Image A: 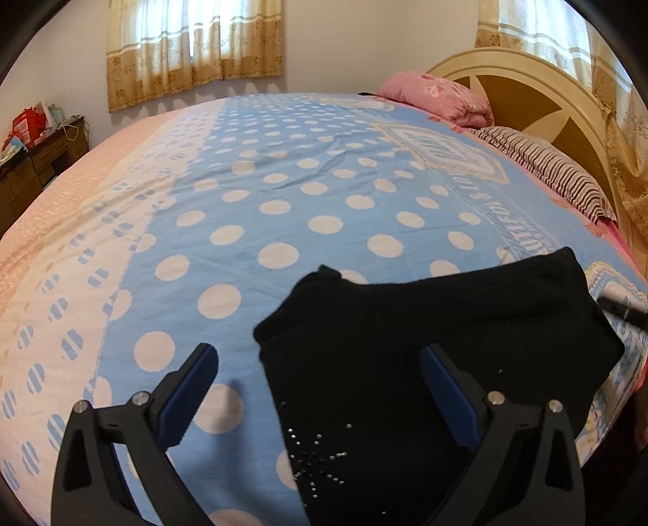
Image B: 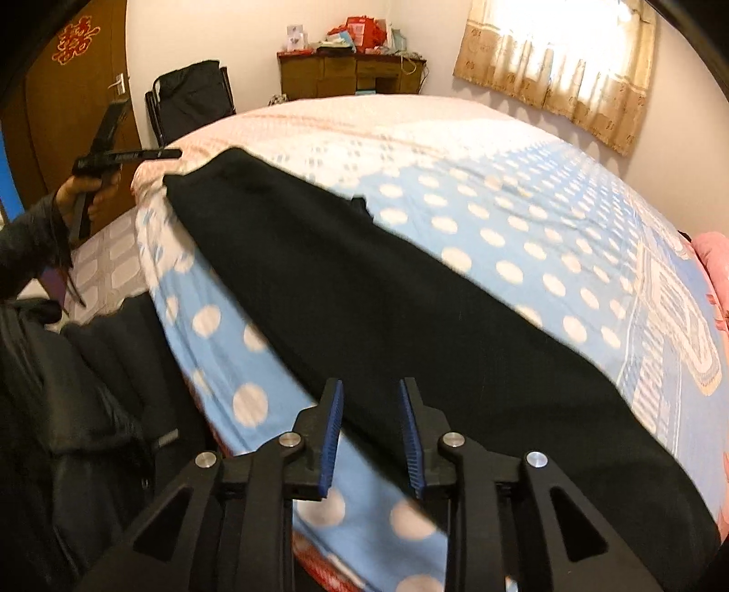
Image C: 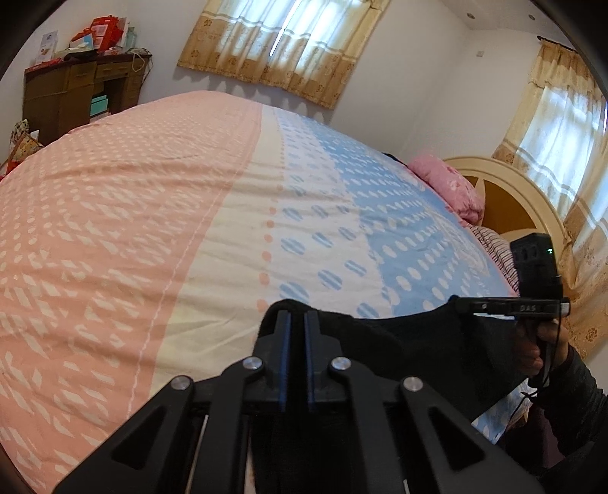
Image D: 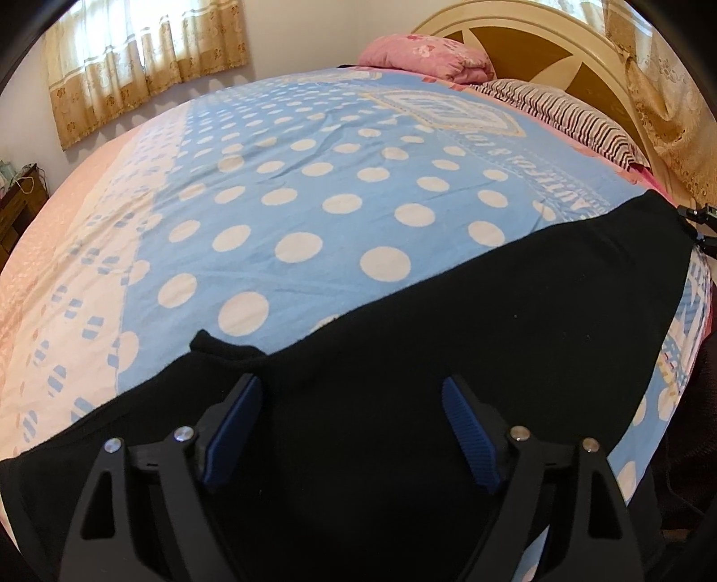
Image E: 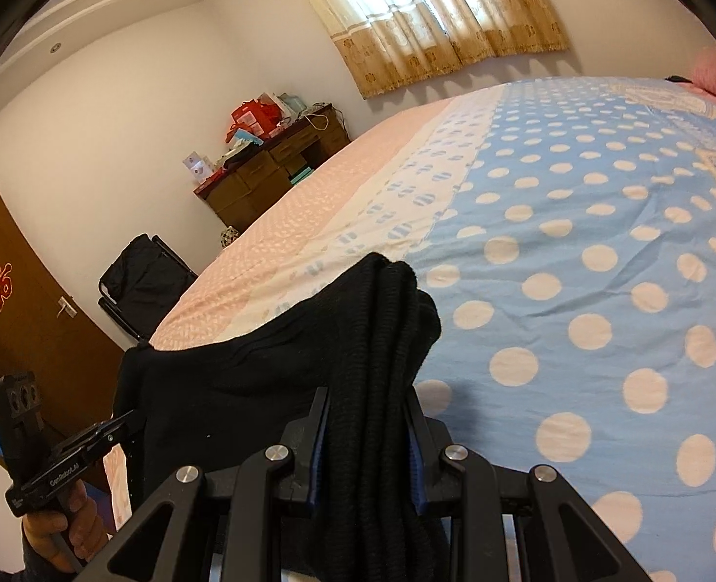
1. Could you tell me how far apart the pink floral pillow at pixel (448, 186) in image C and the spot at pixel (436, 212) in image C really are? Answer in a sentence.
That's roughly 0.548 meters.
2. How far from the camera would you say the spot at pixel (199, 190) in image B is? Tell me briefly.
Close to 0.300 meters.
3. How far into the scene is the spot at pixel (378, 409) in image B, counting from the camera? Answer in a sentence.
It's about 0.172 meters away.
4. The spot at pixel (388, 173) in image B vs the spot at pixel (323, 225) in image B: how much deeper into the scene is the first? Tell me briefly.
by 0.100 meters
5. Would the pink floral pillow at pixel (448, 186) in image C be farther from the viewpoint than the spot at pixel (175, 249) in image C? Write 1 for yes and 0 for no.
1
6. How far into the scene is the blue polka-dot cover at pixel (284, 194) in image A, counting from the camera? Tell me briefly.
Roughly 0.257 meters from the viewpoint.
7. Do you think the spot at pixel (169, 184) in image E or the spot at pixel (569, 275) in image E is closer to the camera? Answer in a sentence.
The nearer one is the spot at pixel (569, 275) in image E.
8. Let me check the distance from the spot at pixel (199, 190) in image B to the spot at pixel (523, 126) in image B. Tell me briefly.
Around 1.268 meters, point to point.
